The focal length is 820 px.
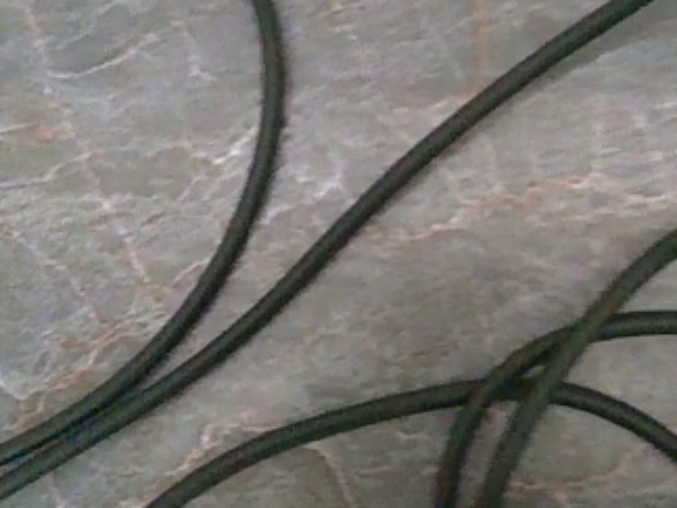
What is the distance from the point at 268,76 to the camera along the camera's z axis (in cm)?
12.0

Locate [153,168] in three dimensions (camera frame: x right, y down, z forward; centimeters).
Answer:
(-2.8, -1.3, 12.5)

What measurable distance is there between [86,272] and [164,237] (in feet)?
0.04

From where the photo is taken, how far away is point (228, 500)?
121 millimetres

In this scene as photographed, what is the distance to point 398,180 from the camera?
118 millimetres

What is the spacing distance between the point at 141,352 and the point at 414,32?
62mm

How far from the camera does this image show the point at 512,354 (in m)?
0.11

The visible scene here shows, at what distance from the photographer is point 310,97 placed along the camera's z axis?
0.12m

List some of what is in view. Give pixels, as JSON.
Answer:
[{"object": "gap among black cables", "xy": [339, 99]}]

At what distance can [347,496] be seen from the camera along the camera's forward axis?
0.12 m

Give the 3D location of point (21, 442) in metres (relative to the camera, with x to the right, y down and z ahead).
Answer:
(-0.048, 0.029, 0.124)

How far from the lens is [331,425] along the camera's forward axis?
0.382 ft

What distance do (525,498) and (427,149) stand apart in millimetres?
51

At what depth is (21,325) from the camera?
5.00 inches

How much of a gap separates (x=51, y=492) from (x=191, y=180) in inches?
2.07
